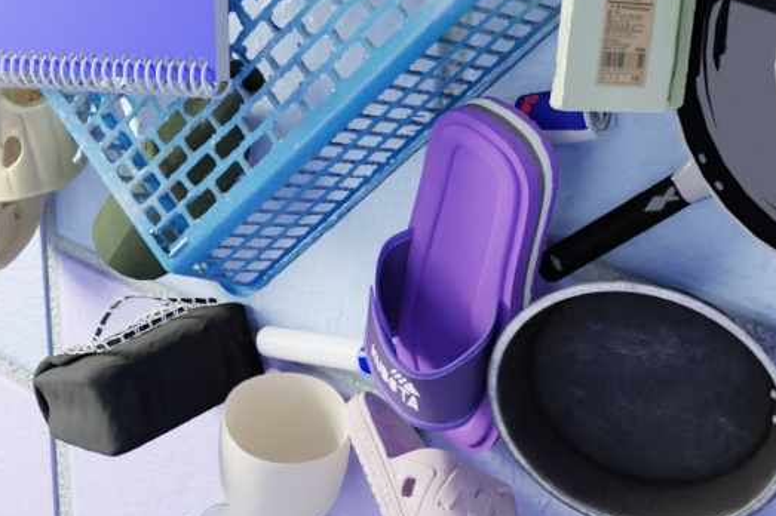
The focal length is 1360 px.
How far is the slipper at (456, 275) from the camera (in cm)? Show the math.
Opposite edges: (499, 101), (418, 428)
Real span parallel to the image plane ≈ 21.1 cm
Span in pixels = √((499 − 418)² + (428 − 101)²) = 337 px
Distance = focal length × real span / span in pixels = 1360 × 21.1 / 337 = 85.2 cm
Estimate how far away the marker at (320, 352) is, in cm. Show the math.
Opposite edges: (255, 341), (370, 360)
Real span parallel to the image plane ≈ 8.5 cm
Span in pixels = √((370 − 255)² + (360 − 341)²) = 117 px
Distance = focal length × real span / span in pixels = 1360 × 8.5 / 117 = 98.8 cm
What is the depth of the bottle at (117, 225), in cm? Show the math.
Opposite edges: (260, 72), (109, 267)
Real span parallel to the image plane ≈ 17.9 cm
Span in pixels = √((260 − 109)² + (267 − 72)²) = 247 px
Distance = focal length × real span / span in pixels = 1360 × 17.9 / 247 = 98.6 cm
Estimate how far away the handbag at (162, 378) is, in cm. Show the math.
Opposite edges: (45, 422), (253, 328)
Real span parallel to the image plane ≈ 17.4 cm
Span in pixels = √((253 − 45)² + (422 − 328)²) = 228 px
Distance = focal length × real span / span in pixels = 1360 × 17.4 / 228 = 103.8 cm
